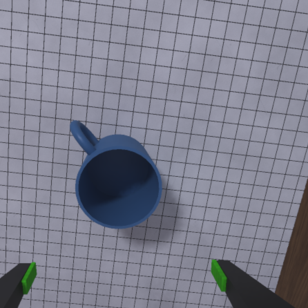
Q: What is the fingertip distance to the mug at 115,179?
A: 21.9 centimeters
